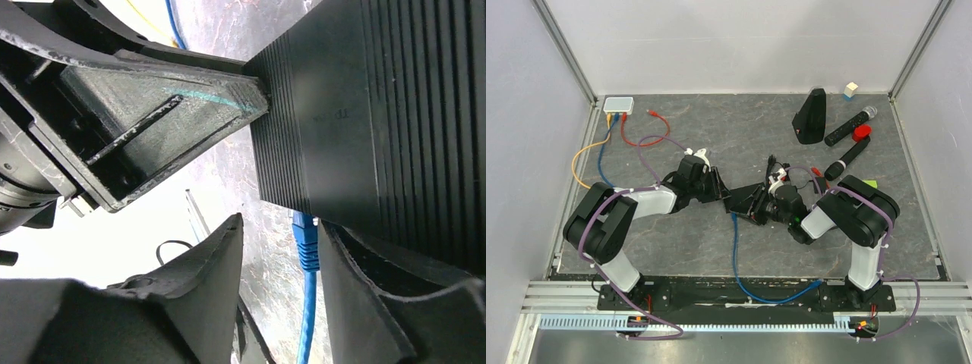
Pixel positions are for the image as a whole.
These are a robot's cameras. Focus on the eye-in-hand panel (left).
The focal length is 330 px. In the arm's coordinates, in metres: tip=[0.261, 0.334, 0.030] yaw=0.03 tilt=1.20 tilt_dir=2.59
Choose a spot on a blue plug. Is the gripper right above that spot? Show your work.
Blue plug: pixel (304, 236)
Going straight down, the gripper lands at: (295, 217)
Offset right in the picture ≈ 0.008 m
Offset up in the picture ≈ -0.005 m
Picture right, in the arm's axes = (cos(yaw), sin(yaw)) = (cos(0.03), sin(0.03)) = (1.000, 0.030)
Picture up, in the arm's axes = (-sin(yaw), cos(yaw)) = (-0.030, 1.000)
Move = offset right × picture right + offset up × picture up = 0.008 × (1.000, 0.030) + (-0.005) × (-0.030, 1.000) = (0.008, -0.005) m
New position = tip + move = (0.261, 0.334) + (0.008, -0.005) = (0.269, 0.329) m
Distance to move = √(0.008² + (-0.005)²) = 0.009 m
Lined up (within 0.02 m)? 0.009 < 0.02, so yes
